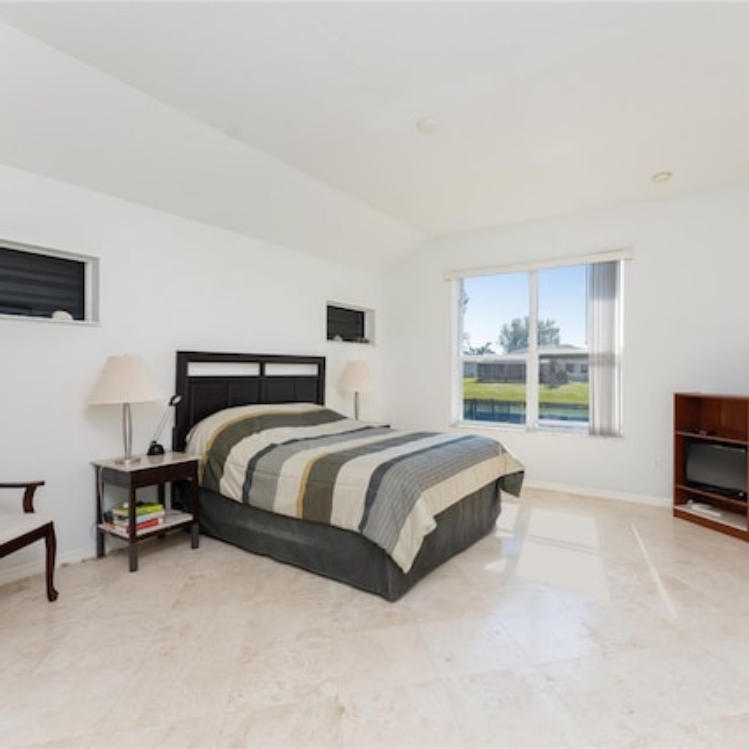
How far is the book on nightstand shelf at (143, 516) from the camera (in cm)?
287.3
